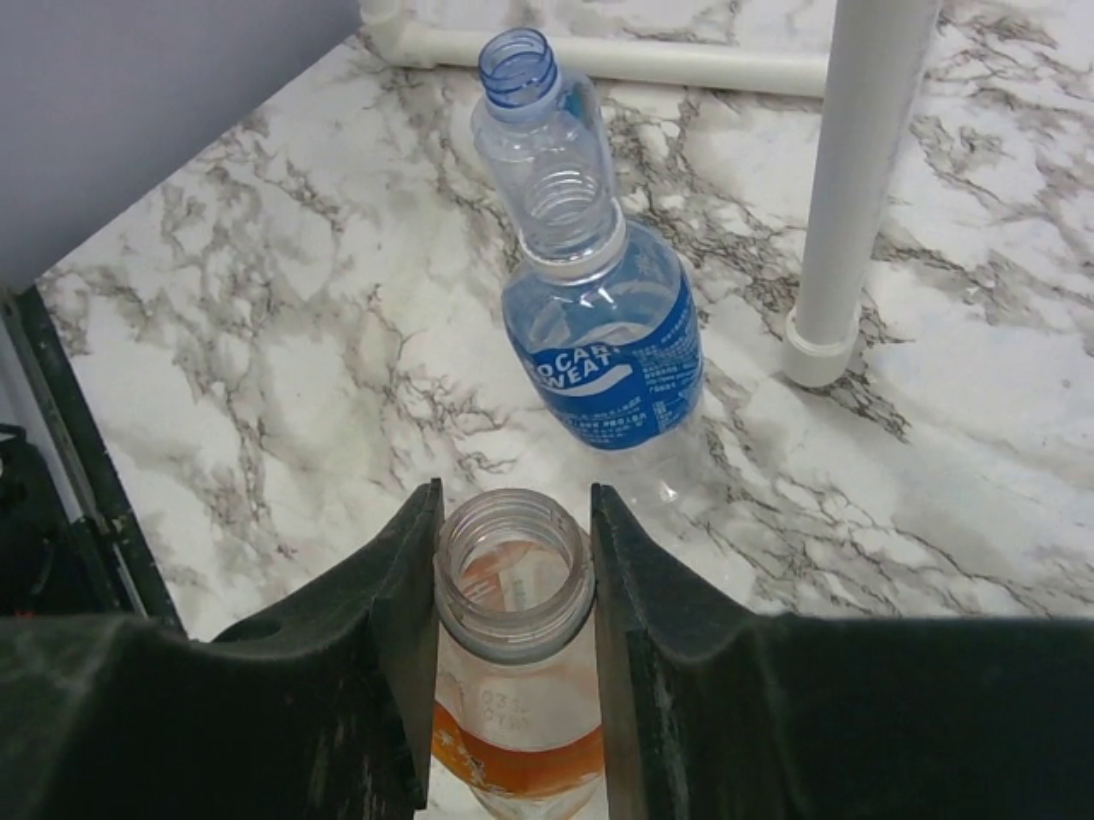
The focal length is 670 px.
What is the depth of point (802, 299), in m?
0.30
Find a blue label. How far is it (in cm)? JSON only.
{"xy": [617, 397], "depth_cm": 24.0}
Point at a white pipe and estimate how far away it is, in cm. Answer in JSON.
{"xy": [882, 38], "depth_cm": 17.1}
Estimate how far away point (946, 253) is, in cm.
37.1
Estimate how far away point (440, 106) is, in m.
0.52
